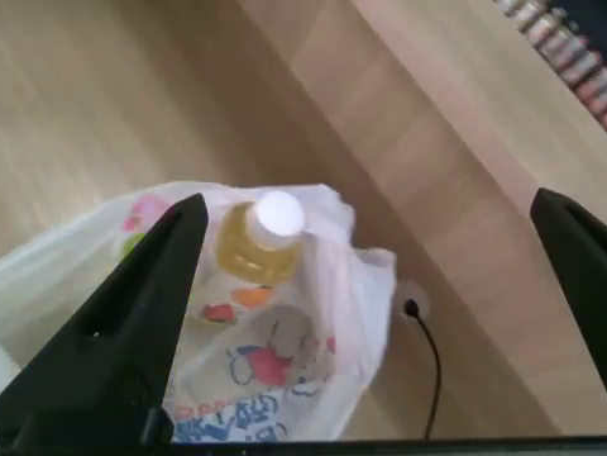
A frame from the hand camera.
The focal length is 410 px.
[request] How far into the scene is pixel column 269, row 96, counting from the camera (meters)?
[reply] The depth is 0.590 meters.
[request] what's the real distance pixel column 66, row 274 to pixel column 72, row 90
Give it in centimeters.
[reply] The distance is about 27.3 centimeters.
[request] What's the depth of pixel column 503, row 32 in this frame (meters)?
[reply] That's 0.392 meters.
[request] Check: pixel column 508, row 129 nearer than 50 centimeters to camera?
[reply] yes
